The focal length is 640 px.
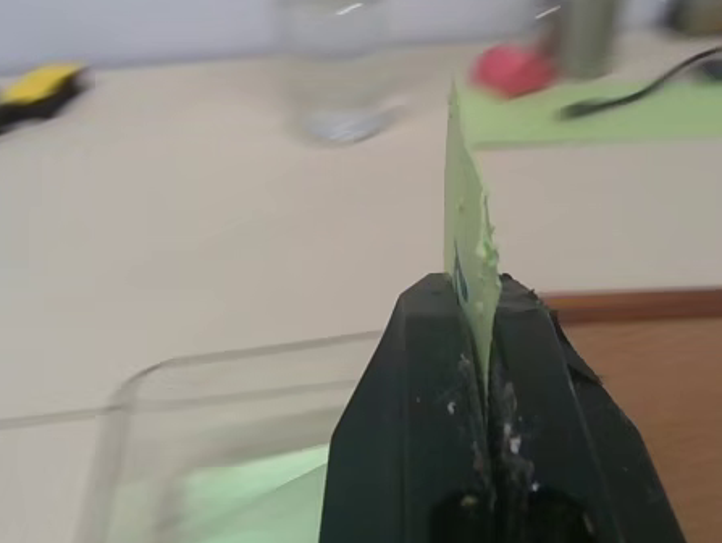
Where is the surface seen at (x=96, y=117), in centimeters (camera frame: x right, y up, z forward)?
(-20.7, 12.1, 50.3)

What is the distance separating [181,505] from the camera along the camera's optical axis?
22.7 centimetres

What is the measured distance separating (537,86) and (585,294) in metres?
0.26

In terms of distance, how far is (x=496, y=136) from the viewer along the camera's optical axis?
43.1 centimetres

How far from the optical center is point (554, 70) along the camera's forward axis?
1.653ft

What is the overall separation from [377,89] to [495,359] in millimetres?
372

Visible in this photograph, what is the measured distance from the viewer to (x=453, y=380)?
0.07 m

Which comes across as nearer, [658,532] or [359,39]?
[658,532]

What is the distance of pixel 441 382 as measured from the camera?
0.219ft

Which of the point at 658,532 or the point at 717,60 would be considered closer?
the point at 658,532

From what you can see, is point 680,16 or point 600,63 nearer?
point 600,63

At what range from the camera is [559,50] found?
0.50m

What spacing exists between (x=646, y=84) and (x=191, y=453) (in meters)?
0.43

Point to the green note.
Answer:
(469, 227)

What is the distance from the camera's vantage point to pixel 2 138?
1.597 ft

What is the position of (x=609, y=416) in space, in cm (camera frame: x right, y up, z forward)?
(2.7, -1.5, 6.7)

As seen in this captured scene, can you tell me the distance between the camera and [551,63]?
50.5 cm

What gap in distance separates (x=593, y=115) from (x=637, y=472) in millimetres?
432
